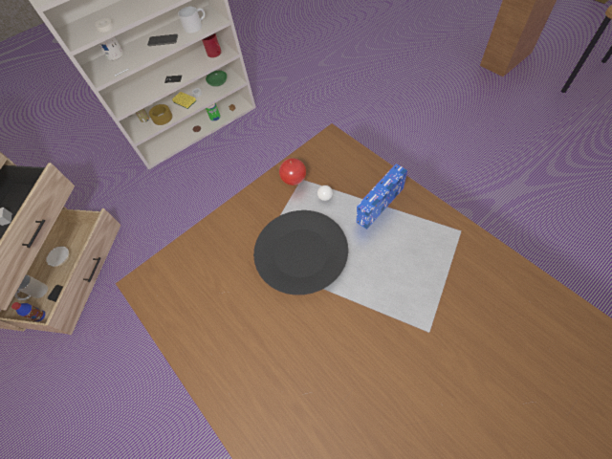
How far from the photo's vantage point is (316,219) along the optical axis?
1.021m

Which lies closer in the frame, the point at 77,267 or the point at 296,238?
the point at 296,238

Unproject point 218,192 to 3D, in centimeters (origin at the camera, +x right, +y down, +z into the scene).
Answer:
(-46.7, -19.6, 198.5)

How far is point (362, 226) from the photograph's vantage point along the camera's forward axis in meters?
1.008

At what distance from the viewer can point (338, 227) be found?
99.7 cm

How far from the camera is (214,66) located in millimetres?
1938

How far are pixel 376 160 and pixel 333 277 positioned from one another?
1.350ft

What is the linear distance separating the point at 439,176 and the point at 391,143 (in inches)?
12.70

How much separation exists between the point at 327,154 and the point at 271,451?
80.4 cm

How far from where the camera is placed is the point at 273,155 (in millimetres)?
2083

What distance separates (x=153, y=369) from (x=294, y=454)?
1.004m

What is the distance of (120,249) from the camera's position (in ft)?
6.110

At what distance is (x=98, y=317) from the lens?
5.532 ft

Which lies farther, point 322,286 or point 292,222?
point 292,222

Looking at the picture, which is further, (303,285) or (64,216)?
(64,216)

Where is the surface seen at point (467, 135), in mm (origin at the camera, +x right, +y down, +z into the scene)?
(877, -513, 2027)

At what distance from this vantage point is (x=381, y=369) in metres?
0.826
